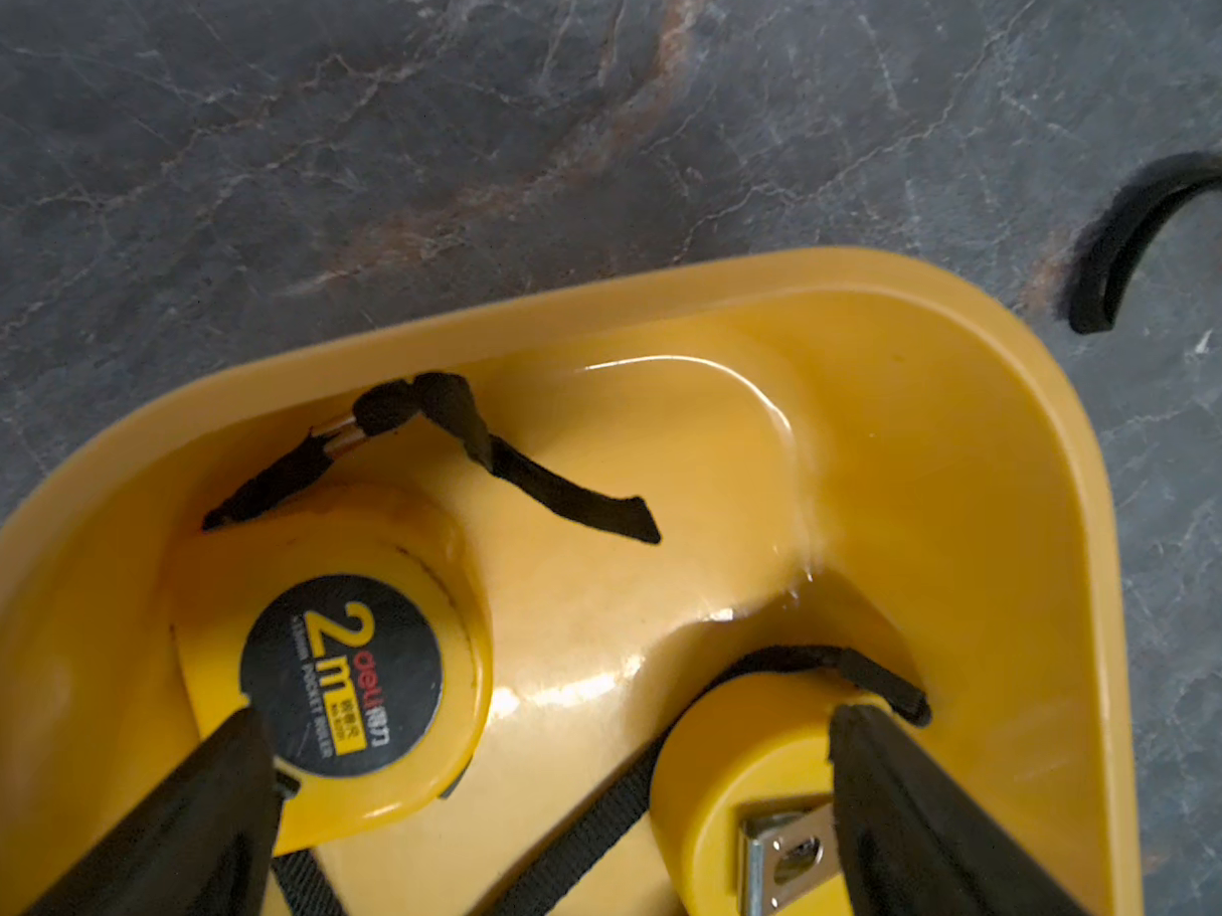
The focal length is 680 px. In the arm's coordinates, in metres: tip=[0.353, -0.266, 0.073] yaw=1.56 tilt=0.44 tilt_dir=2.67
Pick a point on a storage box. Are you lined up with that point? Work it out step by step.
Storage box: pixel (980, 433)
Going straight down, the gripper lands at: (495, 596)
Offset right in the picture ≈ 0.074 m
Offset up in the picture ≈ 0.039 m
Picture right, in the arm's axes = (cos(yaw), sin(yaw)) = (cos(1.56), sin(1.56)) = (0.011, 1.000)
Picture up, in the arm's axes = (-sin(yaw), cos(yaw)) = (-1.000, 0.011)
Move = offset right × picture right + offset up × picture up = 0.074 × (0.011, 1.000) + 0.039 × (-1.000, 0.011) = (-0.038, 0.074) m
New position = tip + move = (0.353, -0.266) + (-0.038, 0.074) = (0.315, -0.192) m
Distance to move = √((-0.038)² + 0.074²) = 0.083 m
Lined up (within 0.02 m)? 0.083 ≥ 0.02, so no
